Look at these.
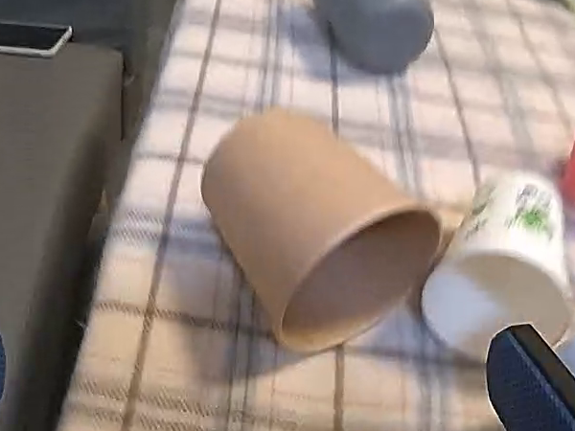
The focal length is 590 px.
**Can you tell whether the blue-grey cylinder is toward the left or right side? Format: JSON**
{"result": "right"}

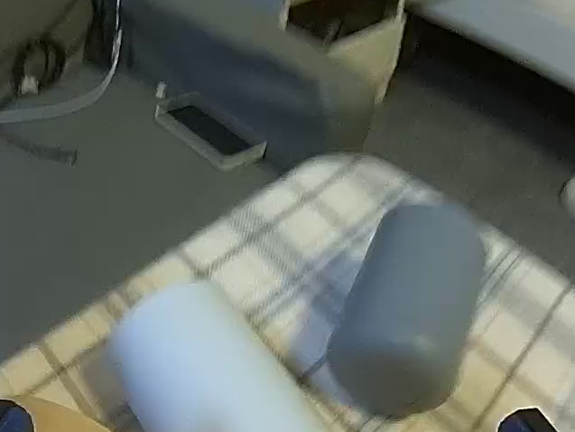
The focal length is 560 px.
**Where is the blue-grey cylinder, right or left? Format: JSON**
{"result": "right"}

